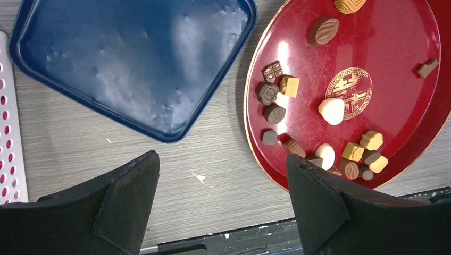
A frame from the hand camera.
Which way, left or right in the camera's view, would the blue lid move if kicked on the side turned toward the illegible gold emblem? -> left
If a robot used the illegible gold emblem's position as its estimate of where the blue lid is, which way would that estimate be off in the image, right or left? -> right
